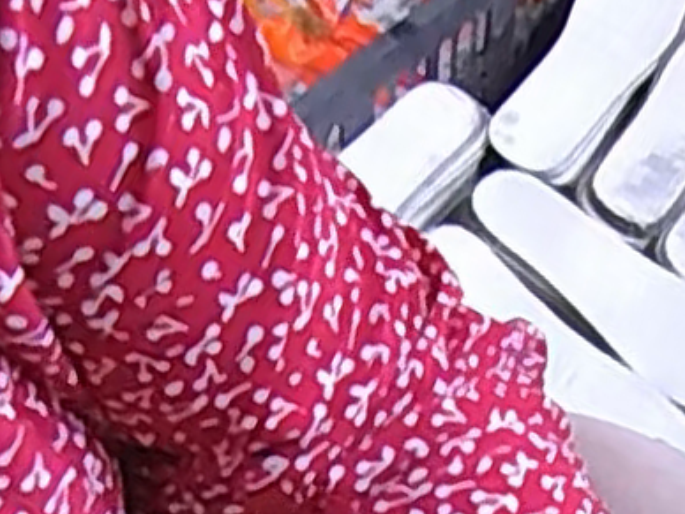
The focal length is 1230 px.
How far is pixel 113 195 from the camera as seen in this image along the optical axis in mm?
249

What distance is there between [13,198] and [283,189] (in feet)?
0.20

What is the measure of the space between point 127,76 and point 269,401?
88 mm

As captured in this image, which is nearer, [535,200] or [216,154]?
[216,154]

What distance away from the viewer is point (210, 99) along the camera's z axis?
0.857 feet

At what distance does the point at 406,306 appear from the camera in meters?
0.32

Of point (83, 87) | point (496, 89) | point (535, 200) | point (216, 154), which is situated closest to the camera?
point (83, 87)

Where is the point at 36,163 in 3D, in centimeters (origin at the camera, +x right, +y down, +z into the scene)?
(-5.8, -1.8, 23.7)

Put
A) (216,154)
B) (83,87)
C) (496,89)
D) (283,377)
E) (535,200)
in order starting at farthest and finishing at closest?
(496,89) → (535,200) → (283,377) → (216,154) → (83,87)

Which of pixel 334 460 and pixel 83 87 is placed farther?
pixel 334 460

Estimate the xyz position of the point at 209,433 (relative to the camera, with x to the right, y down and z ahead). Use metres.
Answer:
(-0.032, 0.042, 0.295)

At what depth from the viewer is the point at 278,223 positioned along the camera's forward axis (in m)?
0.28

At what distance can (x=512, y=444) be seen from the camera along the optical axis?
1.049ft

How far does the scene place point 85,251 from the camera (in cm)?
25.3

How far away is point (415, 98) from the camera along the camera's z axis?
0.80 meters

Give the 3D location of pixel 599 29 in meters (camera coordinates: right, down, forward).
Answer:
(0.181, -0.160, 0.863)

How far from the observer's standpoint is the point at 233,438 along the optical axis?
0.967 feet

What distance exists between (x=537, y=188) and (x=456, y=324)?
44.7 cm

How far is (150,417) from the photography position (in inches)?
11.63

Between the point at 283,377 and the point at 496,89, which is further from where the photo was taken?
the point at 496,89

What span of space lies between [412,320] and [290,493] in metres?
0.05

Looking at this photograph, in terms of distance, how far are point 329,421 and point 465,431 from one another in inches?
1.50
